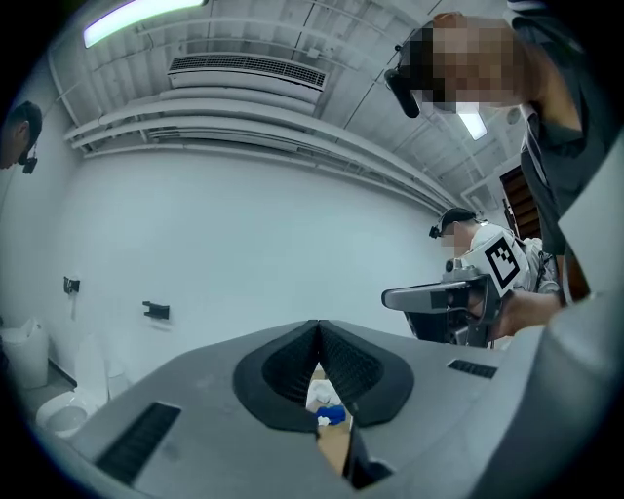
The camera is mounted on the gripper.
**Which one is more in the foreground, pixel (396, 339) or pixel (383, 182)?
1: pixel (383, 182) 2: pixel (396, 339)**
2

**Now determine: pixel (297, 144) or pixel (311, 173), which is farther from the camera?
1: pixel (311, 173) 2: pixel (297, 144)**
1

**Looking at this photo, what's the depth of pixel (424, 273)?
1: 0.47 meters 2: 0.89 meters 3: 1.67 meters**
3

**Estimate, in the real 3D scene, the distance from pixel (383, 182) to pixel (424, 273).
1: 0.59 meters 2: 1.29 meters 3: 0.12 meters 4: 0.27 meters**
2

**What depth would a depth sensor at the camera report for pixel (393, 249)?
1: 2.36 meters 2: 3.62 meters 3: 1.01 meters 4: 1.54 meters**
4

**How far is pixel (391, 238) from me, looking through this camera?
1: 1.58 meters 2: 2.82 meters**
1

